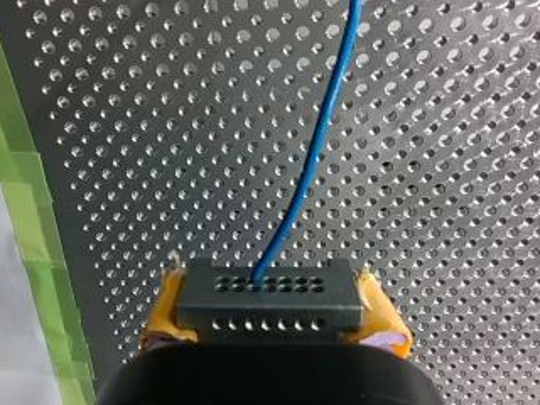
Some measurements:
Input: Distance from camera to point column 91, row 154: does it exceed 30 inches? Reply YES or NO.
Output: NO.
Input: Estimate the distance from the camera to point column 250, row 88. Measure in inches. Round it. Don't use digits.
Output: Fourteen inches.
Input: How far away from the viewer does point column 270, row 19 sit, in inches? Round it. Don't use digits.
Output: Thirteen inches.
Input: Along the viewing direction, how far away is point column 431, row 301, in inches? Round it. Don't use digits.
Output: Eighteen inches.
Input: So how far away from us is point column 76, row 329 in this picture, in inches? Round it. Don't use digits.
Output: Twenty inches.
Input: How far does the camera sit from point column 253, row 113, in inches? Round it. Don't use digits.
Output: Fifteen inches.
Input: At what distance from the camera does point column 535, row 198 appear, in inches? Round it. Don't use digits.
Output: Fifteen inches.
